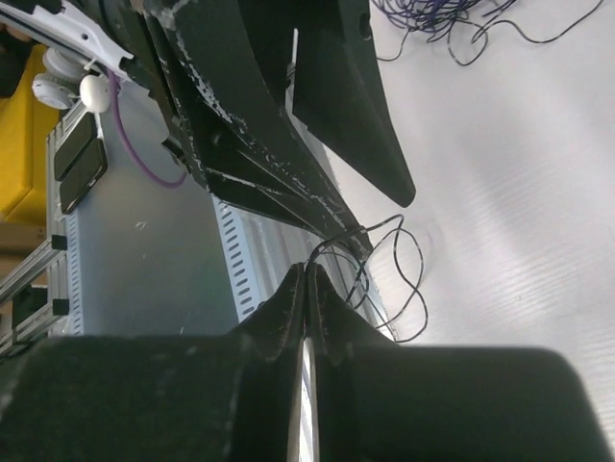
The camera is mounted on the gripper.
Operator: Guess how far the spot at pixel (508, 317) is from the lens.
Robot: 27.5 cm
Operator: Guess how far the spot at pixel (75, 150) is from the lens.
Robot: 71.4 cm
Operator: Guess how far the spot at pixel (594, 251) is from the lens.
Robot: 25.3 cm
